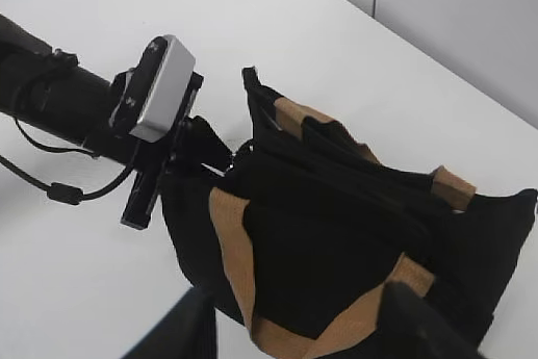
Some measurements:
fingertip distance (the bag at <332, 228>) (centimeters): 20.8
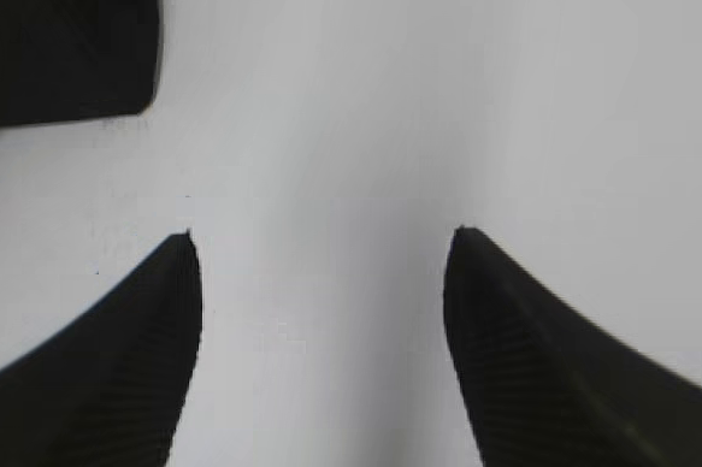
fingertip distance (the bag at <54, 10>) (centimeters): 25.9
